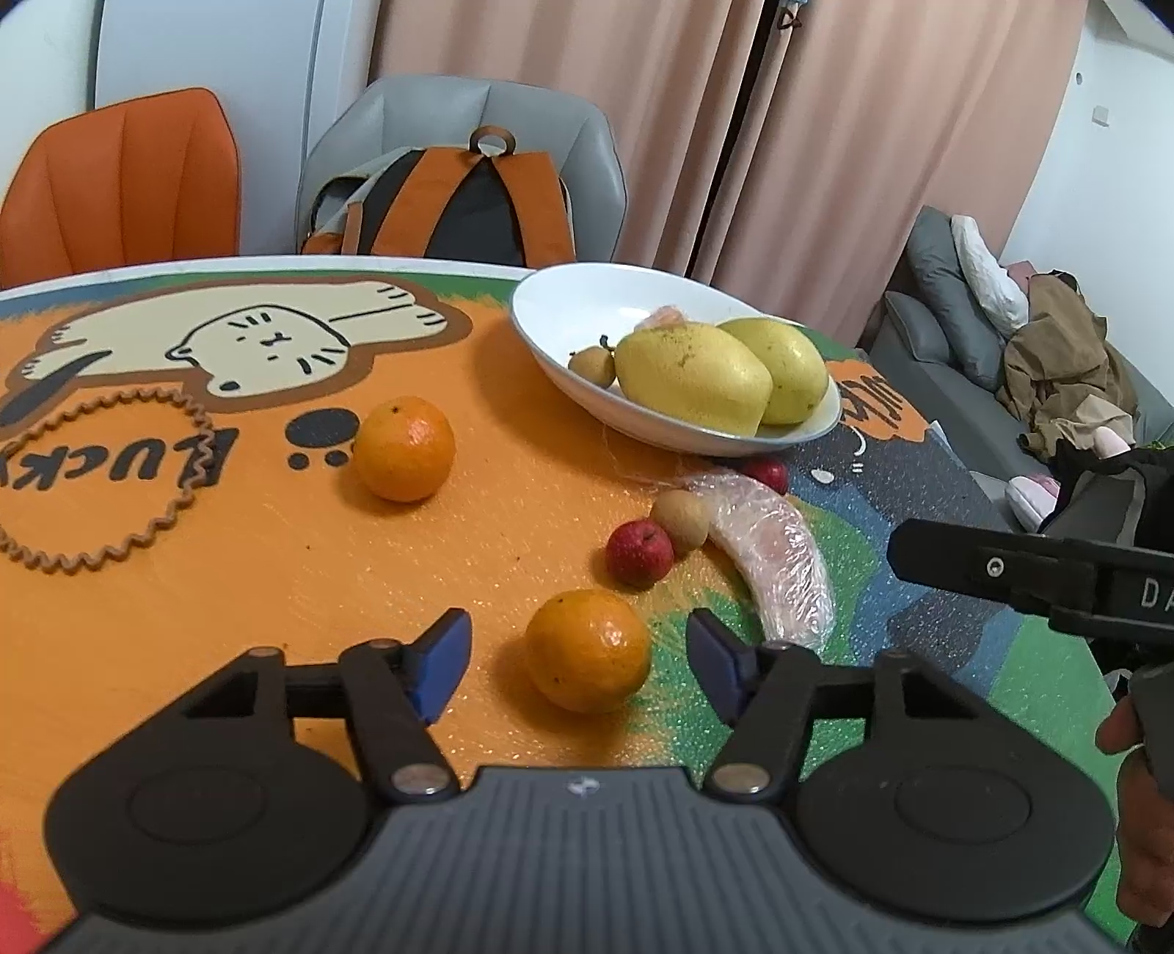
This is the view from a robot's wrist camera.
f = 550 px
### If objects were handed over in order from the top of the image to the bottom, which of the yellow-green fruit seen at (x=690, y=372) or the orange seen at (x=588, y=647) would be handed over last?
the orange

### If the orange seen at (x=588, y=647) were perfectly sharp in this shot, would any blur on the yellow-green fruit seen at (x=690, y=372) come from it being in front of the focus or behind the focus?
behind the focus

